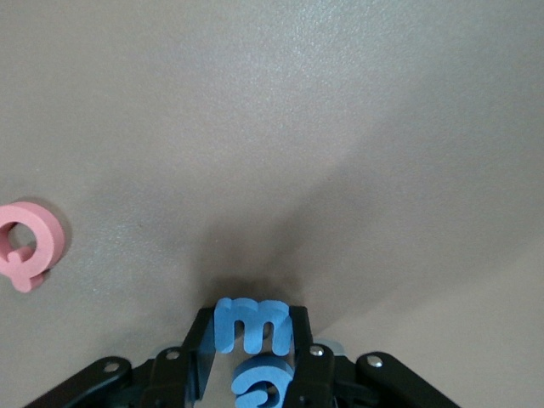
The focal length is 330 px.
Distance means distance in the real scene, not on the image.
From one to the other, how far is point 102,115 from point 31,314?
0.10 meters

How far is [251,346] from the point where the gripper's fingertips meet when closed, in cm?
1.5

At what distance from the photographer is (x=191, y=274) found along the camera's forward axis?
0.500 feet

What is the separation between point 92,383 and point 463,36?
0.615 feet

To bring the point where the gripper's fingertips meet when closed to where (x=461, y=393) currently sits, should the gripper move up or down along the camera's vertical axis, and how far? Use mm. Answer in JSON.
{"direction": "down", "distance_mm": 37}

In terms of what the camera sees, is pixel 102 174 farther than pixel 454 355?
No

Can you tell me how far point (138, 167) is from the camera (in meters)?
0.14

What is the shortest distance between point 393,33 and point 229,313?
0.14m

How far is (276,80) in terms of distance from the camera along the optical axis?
0.14 metres

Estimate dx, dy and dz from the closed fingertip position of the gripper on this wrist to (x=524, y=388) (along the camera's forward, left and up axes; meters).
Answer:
(0.004, -0.139, -0.034)

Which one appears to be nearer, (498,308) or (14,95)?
(14,95)

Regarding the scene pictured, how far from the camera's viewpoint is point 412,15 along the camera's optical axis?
0.13 metres

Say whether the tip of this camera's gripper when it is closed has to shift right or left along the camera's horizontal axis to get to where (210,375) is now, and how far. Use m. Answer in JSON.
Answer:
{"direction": "left", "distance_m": 0.021}

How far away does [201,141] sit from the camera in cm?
14.2

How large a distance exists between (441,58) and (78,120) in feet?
0.51

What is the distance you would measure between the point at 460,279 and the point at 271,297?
0.297ft

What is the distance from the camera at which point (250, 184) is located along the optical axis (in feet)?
0.48

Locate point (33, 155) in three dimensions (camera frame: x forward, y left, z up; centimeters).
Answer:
(14.1, 10.4, 2.2)

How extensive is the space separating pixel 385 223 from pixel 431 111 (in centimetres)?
5.2

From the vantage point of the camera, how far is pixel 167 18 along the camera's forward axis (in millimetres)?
132

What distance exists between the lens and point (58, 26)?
5.20 inches

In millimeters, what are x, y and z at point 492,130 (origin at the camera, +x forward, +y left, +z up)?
(144, -96, 33)

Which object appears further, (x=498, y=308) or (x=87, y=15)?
(x=498, y=308)

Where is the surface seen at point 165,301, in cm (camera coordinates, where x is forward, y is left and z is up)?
(15.5, 5.1, -4.5)

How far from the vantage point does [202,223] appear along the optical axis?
148 millimetres
